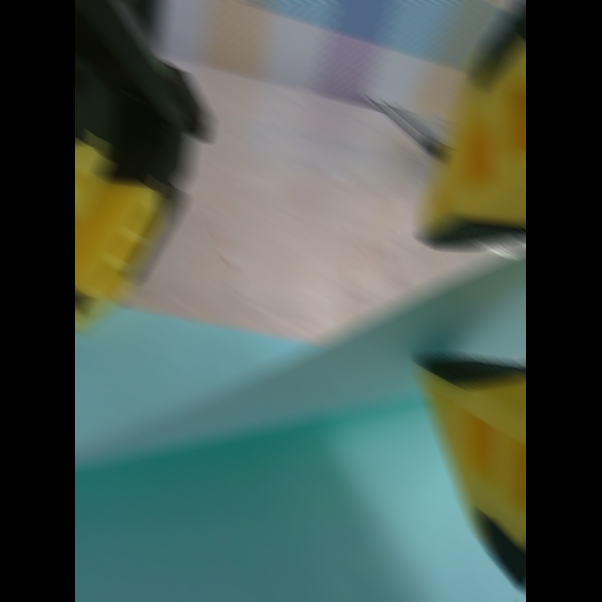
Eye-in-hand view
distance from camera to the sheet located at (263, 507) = 9.9 cm
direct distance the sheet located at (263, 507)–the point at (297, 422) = 2.9 cm
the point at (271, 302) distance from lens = 16.3 cm
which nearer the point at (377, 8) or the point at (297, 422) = the point at (297, 422)
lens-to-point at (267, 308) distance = 15.9 cm
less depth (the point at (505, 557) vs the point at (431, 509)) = the point at (505, 557)
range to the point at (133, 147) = 11.6 cm
